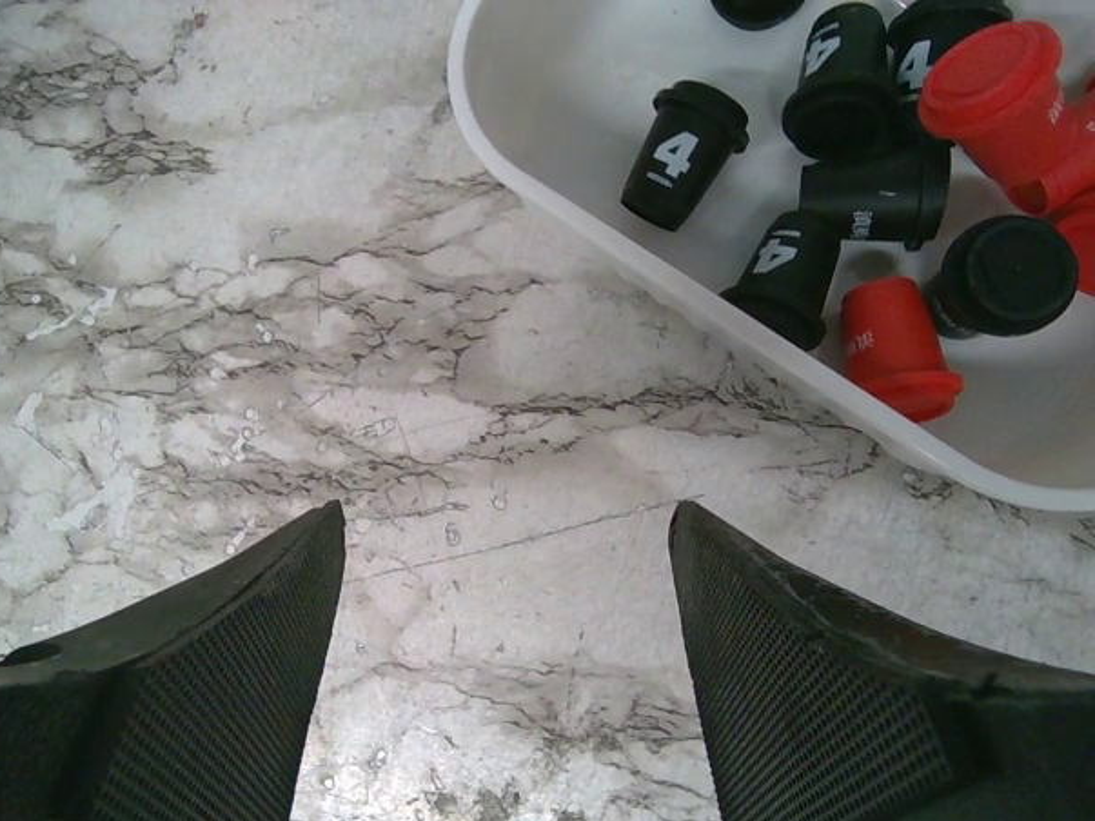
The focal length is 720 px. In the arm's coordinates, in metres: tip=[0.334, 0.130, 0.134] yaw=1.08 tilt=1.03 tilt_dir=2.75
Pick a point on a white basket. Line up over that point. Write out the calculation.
White basket: pixel (556, 80)
Going straight down, the gripper lands at: (555, 534)
Error right in the image: about 0.003 m
Error up in the image: about 0.172 m
Image right, in the arm's axes = (cos(yaw), sin(yaw)) = (cos(1.08), sin(1.08)) = (0.471, 0.882)
Image up, in the arm's axes = (-sin(yaw), cos(yaw)) = (-0.882, 0.471)
Move = error right * image right + error up * image up = 0.003 * (0.471, 0.882) + 0.172 * (-0.882, 0.471) = (-0.150, 0.084) m
Goal = tip + move = (0.334, 0.130) + (-0.150, 0.084) = (0.184, 0.214) m
Distance to move = sqrt((-0.150)^2 + 0.084^2) = 0.172 m
Lined up to begin with (within 0.02 m)? 0.172 >= 0.02, so no
